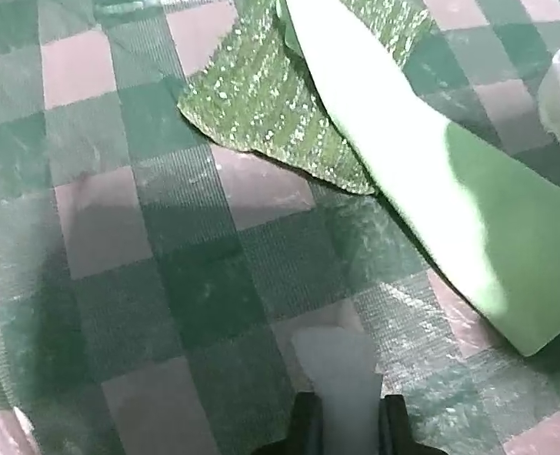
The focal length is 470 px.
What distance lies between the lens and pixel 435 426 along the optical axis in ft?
0.465

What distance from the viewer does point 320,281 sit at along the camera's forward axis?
0.520ft

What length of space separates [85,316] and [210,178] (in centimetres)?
6.4

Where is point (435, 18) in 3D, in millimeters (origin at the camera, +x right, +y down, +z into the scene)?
(69, -101, 200)

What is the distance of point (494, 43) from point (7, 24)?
225mm

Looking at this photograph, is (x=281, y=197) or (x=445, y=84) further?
(x=445, y=84)

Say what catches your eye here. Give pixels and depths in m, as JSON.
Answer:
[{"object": "small white wad", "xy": [339, 373], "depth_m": 0.133}, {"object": "glittery green cloth", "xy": [255, 105], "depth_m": 0.164}, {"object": "long pale-green sheet", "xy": [425, 167], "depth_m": 0.165}]

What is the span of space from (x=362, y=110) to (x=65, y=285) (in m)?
0.115

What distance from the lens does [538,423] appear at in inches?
5.51

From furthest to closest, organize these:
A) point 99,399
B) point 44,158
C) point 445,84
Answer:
point 445,84
point 44,158
point 99,399

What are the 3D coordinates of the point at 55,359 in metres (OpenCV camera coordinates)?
(-0.074, 0.040, 0.136)

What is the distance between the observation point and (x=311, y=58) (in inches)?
5.89

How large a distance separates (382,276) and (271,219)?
4.4 centimetres

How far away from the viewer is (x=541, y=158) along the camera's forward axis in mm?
183

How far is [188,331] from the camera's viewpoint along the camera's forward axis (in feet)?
0.484

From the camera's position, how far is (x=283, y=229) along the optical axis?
16.3 cm

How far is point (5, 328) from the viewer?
135 millimetres

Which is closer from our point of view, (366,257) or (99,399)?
(99,399)
